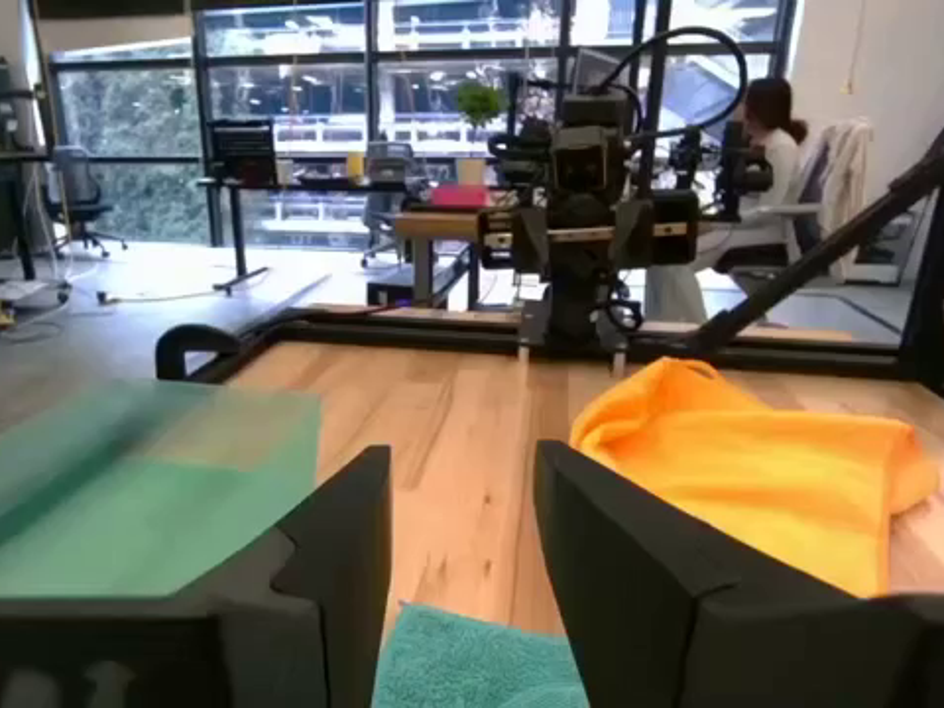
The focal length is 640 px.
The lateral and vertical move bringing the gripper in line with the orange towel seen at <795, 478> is 10.5 in right and 6.9 in down.
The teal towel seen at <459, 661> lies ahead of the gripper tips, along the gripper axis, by 5.8 in.
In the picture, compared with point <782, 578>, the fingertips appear higher.
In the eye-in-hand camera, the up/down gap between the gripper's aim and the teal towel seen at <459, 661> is 7.5 in down.
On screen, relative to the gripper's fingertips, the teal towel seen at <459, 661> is lower.
